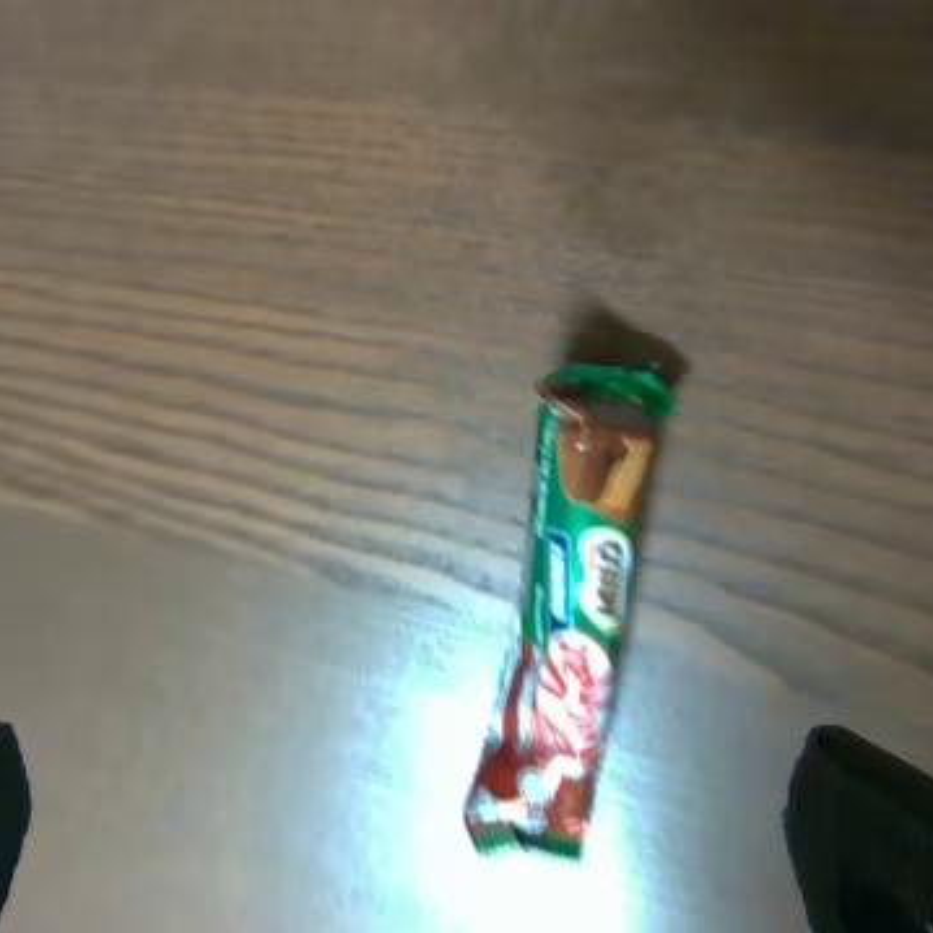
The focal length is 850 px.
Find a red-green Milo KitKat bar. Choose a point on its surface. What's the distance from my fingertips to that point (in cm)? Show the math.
Where the fingertips would meet: pixel (390, 768), depth ≈ 9.5 cm
Red-green Milo KitKat bar: pixel (604, 411), depth ≈ 21.0 cm
Forward = object depth − fingertip depth = 21.0 − 9.5 = 11.5 cm
Right of the fingertips ≈ 5.2 cm
Down from the fingertips ≈ -4.8 cm
Distance = √(forward² + right² + down²) = √(11.5² + 5.2² + (-4.8)²) = 13.5 cm
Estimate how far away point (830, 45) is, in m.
0.21
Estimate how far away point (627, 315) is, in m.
0.23
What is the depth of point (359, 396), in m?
0.25
